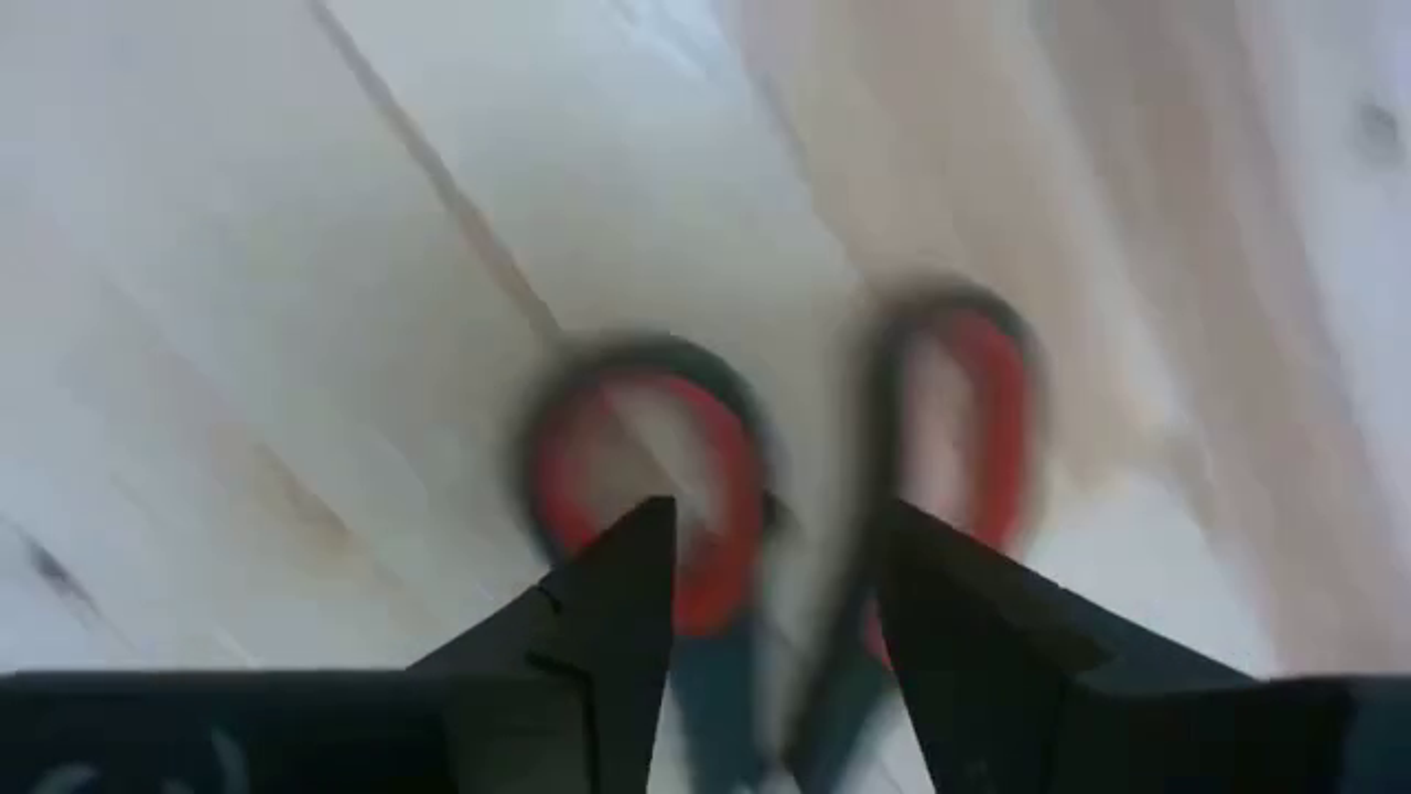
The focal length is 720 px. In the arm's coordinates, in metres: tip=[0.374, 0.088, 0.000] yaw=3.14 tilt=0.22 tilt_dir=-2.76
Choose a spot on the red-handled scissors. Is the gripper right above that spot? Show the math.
Red-handled scissors: at (651, 477)
Where the gripper would land: (763, 497)
Offset right in the picture: about -0.019 m
Offset up in the picture: about 0.005 m
Picture right, in the arm's axes = (cos(yaw), sin(yaw)) = (cos(3.14), sin(3.14)) = (-1.000, 0.002)
Picture up, in the arm's axes = (-sin(yaw), cos(yaw)) = (-0.002, -1.000)
Move = offset right * picture right + offset up * picture up = -0.019 * (-1.000, 0.002) + 0.005 * (-0.002, -1.000) = (0.019, -0.005) m
Target = tip + move = (0.374, 0.088) + (0.019, -0.005) = (0.393, 0.083) m
Length of the move = sqrt(0.019^2 + (-0.005)^2) = 0.01965 m
Lined up (within 0.02 m)? 0.01965 < 0.02, so yes
